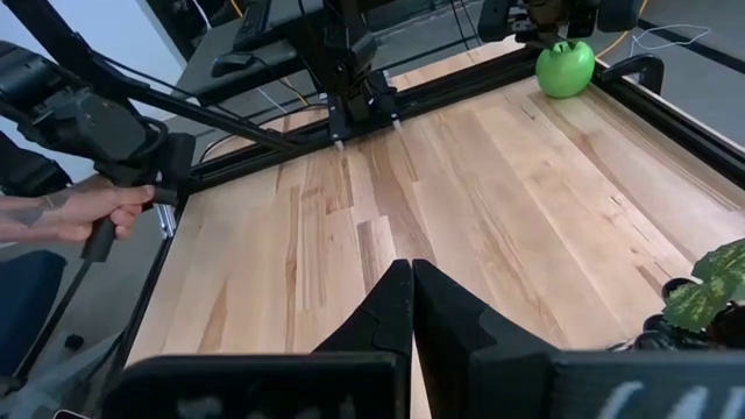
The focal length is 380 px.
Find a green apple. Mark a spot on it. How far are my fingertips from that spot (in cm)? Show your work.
Where the fingertips would meet: at (416, 273), depth ≈ 10.9 cm
Green apple: at (565, 65), depth ≈ 54.2 cm
Ahead = object depth − fingertip depth = 54.2 − 10.9 = 43.3 cm
Right of the fingertips ≈ 25.8 cm
Down from the fingertips ≈ -22.6 cm
Straight-line distance = √(ahead² + right² + down²) = √(43.3² + 25.8² + (-22.6)²) = 55.2 cm
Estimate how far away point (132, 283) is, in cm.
193.3
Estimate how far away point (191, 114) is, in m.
0.617
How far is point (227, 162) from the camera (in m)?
0.723
